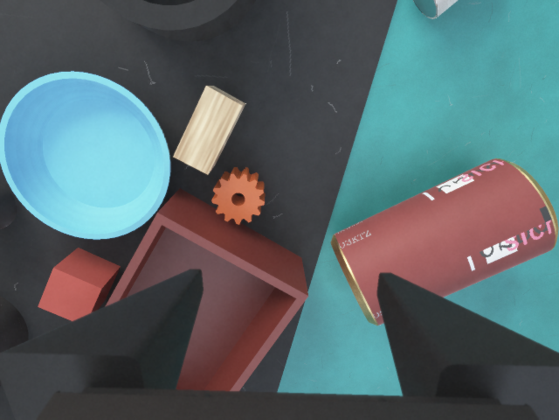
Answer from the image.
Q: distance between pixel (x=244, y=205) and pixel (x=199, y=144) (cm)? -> 4.9
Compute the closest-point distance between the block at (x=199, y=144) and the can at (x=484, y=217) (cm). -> 9.1
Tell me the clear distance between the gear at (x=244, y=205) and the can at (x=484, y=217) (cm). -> 5.1
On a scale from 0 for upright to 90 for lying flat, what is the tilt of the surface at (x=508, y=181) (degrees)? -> 34
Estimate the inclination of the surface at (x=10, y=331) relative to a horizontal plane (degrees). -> 83
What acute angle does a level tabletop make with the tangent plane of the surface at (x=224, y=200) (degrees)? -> 0
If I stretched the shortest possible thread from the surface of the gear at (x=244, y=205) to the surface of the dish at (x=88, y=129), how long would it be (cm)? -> 2.8
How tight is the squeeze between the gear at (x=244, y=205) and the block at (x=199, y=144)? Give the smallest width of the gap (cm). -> 0.8
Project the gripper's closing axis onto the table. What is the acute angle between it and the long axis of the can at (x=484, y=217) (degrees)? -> 27
